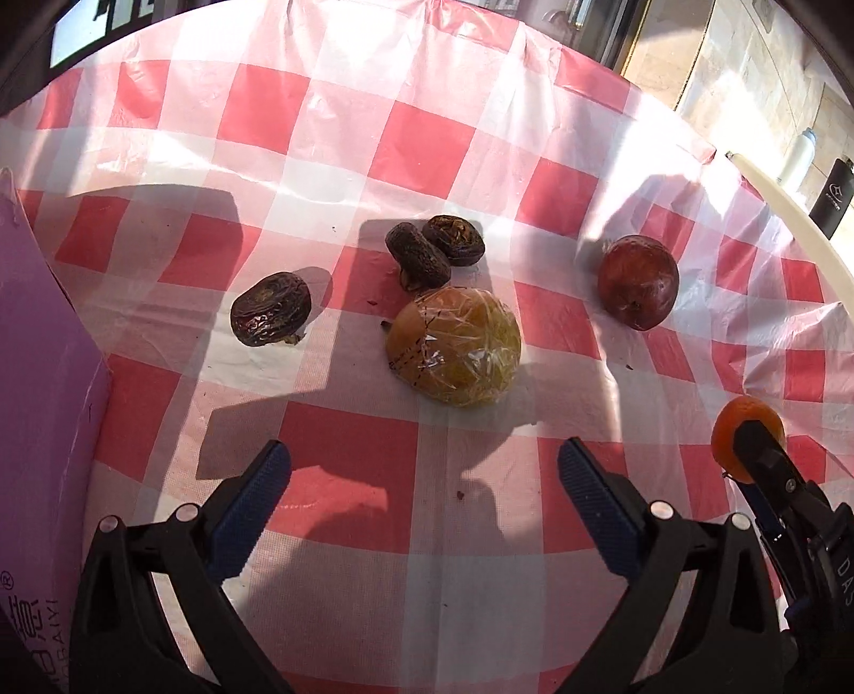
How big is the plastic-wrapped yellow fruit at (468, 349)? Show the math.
Physical size ≈ 5.8 cm
Endpoints: (397, 314), (514, 373)
Apparent size = √((514 − 397)² + (373 − 314)²) = 131 px
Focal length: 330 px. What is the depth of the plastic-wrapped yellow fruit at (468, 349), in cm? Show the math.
Depth = focal length × physical size / apparent size = 330 × 5.8 / 131 = 14.6 cm
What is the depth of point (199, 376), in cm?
12.5
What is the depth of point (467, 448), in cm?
13.4
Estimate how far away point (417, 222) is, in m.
0.209
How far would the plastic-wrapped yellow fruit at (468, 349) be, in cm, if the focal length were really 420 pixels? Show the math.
Depth = focal length × physical size / apparent size = 420 × 5.8 / 131 = 18.6 cm
